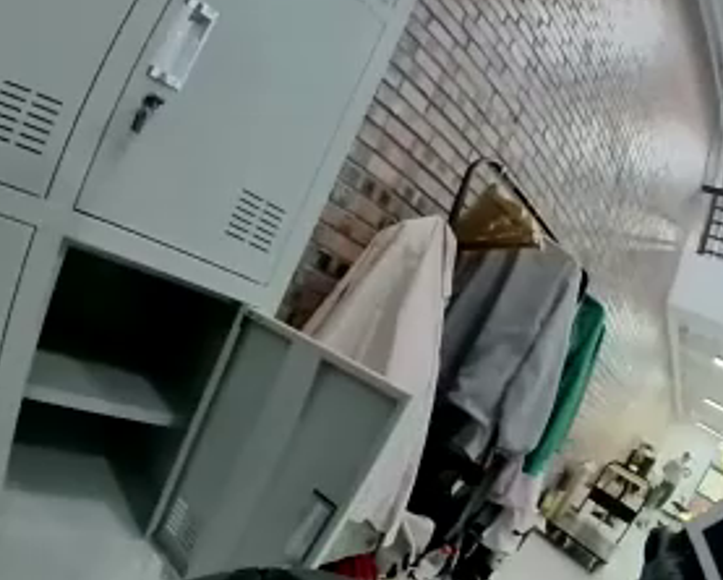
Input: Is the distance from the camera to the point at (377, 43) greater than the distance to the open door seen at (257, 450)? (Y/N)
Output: Y
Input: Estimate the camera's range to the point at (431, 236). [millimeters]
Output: 994 millimeters
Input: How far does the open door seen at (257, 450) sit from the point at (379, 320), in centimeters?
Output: 49.8 centimeters
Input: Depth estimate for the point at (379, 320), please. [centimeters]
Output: 90.5 centimeters
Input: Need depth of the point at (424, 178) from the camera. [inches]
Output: 50.4 inches
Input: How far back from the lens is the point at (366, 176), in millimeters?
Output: 1133 millimeters
